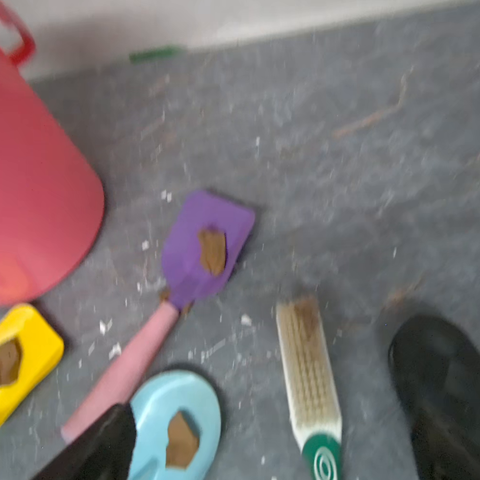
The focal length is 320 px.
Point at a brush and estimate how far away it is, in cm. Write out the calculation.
Position in the image: (316, 417)
Edge pixels: (290, 416), (339, 406)
Apparent span = √((339 − 290)² + (416 − 406)²) = 50 px
Real span ≈ 3.3 cm
Depth = focal length × real span / apparent span = 320 × 3.3 / 50 = 21.1 cm
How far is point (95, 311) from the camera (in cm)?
28.6
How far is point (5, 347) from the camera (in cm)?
27.1
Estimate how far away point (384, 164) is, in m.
0.315
